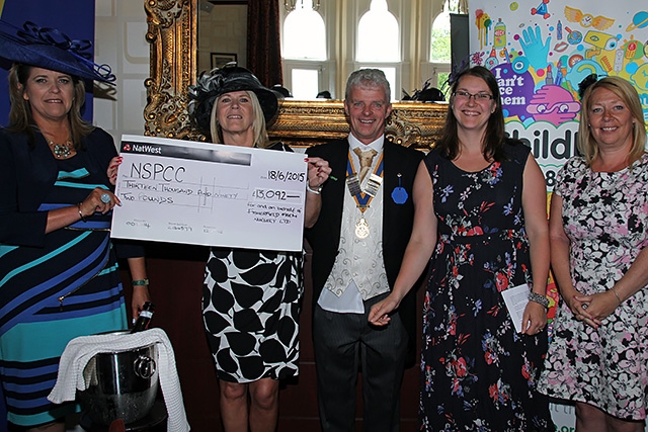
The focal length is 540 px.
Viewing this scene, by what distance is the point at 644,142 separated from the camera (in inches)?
85.9

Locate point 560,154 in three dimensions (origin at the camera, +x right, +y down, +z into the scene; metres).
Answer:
(1.17, -0.30, 2.68)

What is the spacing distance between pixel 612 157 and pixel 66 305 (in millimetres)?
2298

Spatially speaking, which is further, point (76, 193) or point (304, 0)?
point (304, 0)

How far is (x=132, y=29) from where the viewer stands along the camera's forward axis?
2910mm

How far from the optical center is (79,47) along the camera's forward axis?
2.30 meters

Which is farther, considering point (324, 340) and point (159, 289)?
point (159, 289)

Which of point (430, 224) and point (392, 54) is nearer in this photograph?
point (430, 224)

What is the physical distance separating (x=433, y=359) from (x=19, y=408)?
166cm

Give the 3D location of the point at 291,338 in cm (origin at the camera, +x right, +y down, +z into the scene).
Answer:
(-14, 54, 237)

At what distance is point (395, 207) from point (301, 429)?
147 cm

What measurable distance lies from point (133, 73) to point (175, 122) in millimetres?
392

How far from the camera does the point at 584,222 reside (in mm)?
2199

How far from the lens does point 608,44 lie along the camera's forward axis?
8.57 feet

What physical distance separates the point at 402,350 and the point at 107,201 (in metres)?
1.39

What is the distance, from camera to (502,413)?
7.00 ft

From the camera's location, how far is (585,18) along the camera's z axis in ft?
8.65

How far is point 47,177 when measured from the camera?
2.10 m

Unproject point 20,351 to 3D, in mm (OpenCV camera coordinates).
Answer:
(-1185, 530, 2119)

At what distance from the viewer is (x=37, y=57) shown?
2100mm

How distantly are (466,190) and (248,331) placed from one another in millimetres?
1081
